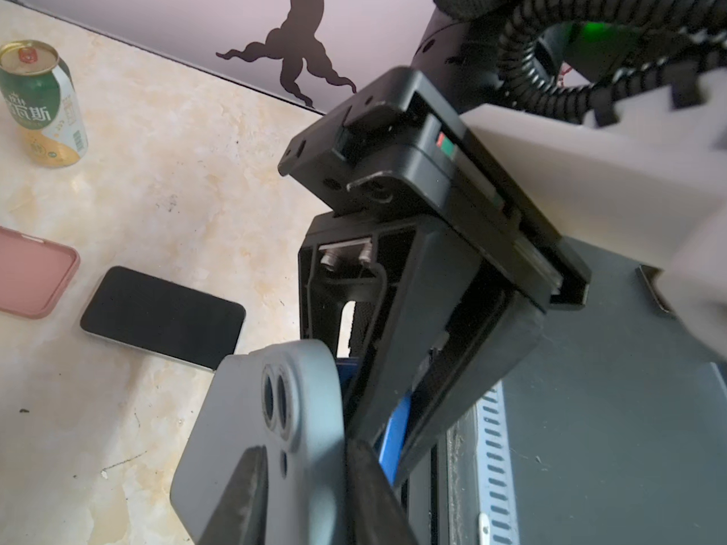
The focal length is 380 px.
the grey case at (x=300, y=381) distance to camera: 0.099 m
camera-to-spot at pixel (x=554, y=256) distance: 0.136 m
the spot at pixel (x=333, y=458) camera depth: 0.096 m
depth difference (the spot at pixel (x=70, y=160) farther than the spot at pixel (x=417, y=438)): 0.282 m
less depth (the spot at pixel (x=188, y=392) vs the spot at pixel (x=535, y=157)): the spot at pixel (x=535, y=157)
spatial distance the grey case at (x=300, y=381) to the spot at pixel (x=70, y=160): 0.469 m
